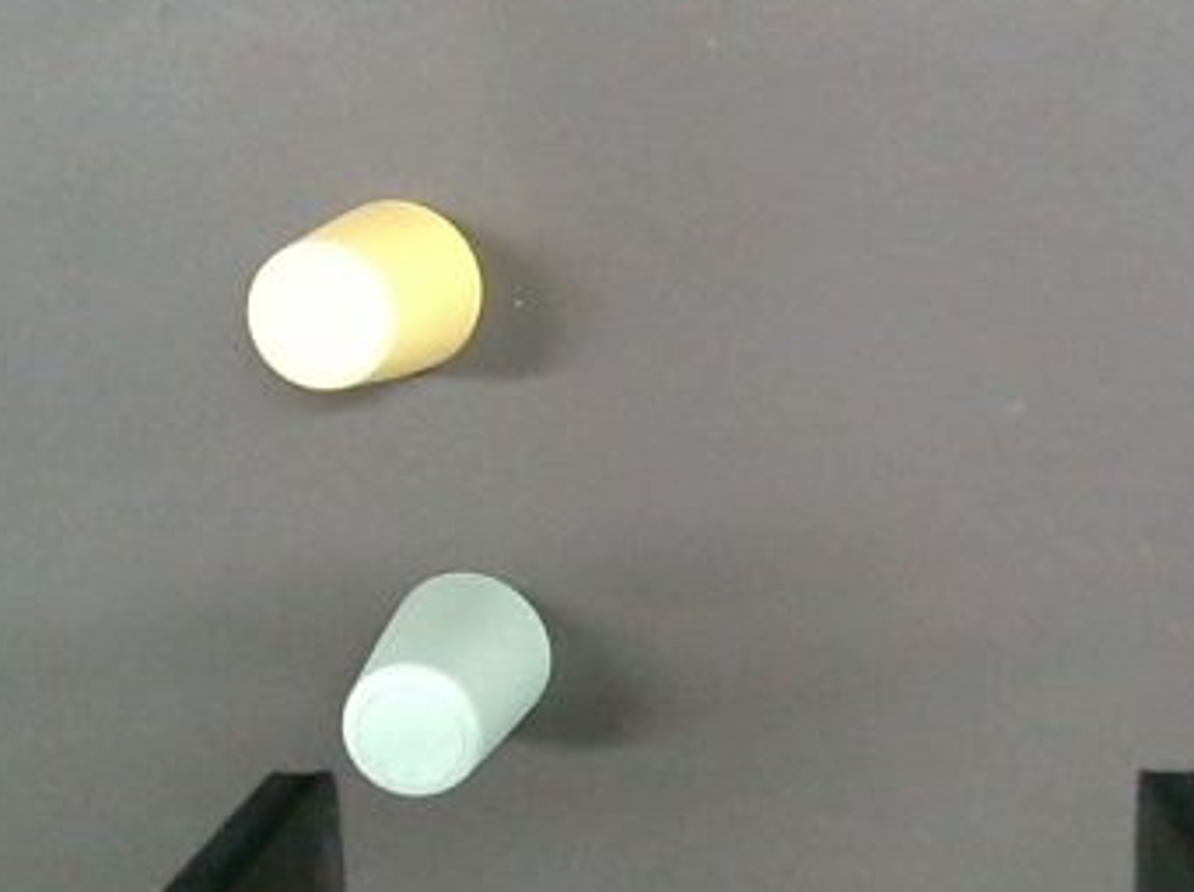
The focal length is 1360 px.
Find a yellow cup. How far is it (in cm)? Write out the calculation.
Pixel: (365, 302)
Opposite edges: (326, 224), (403, 377)
Size in pixels = √((403 - 326)² + (377 - 224)²) = 171 px
Real size ≈ 6.6 cm
Distance = focal length · real size / size in pixels = 1360 · 6.6 / 171 = 52.5 cm
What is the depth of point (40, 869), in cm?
64.8
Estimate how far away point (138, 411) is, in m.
0.61
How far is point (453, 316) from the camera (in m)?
0.57
